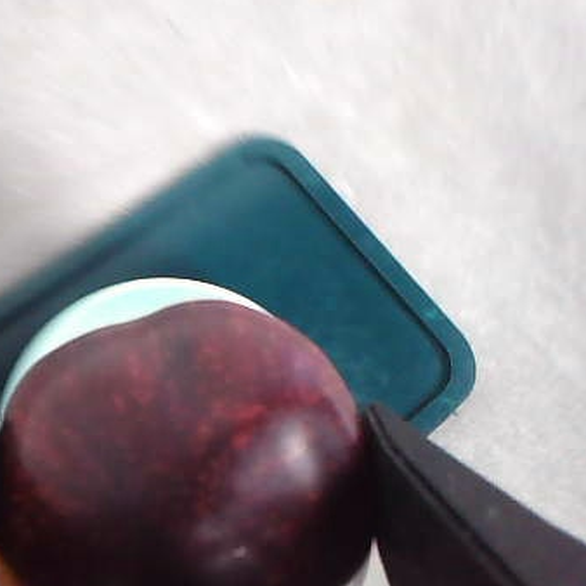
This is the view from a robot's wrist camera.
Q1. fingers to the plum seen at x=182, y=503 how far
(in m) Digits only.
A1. 0.025

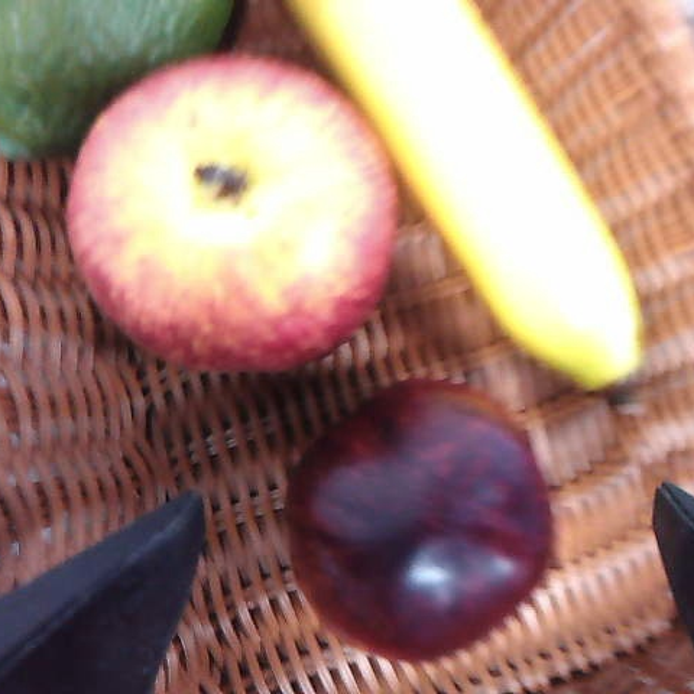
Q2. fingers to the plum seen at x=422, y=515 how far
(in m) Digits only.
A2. 0.005

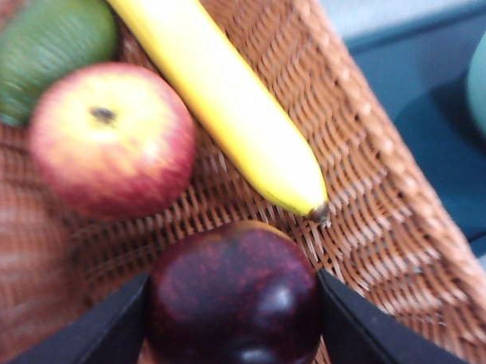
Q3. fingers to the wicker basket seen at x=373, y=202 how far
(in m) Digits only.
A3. 0.086

